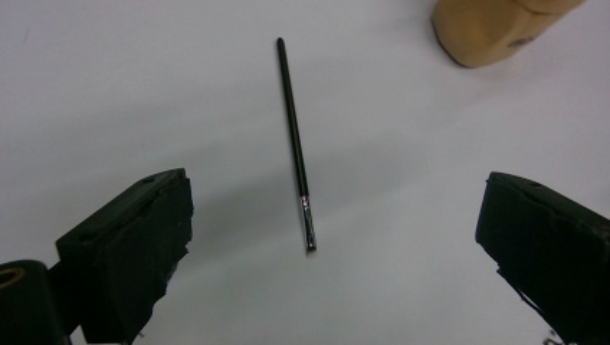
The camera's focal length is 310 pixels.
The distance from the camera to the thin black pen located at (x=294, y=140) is 0.202m.
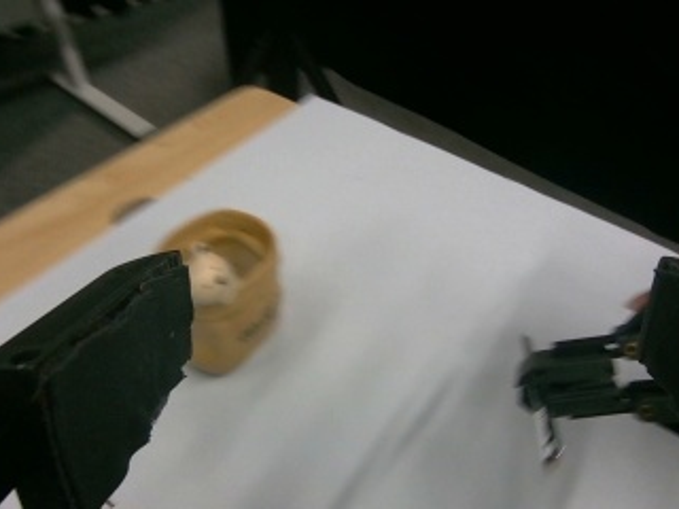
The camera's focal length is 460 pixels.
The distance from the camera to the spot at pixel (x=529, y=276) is 0.389m.
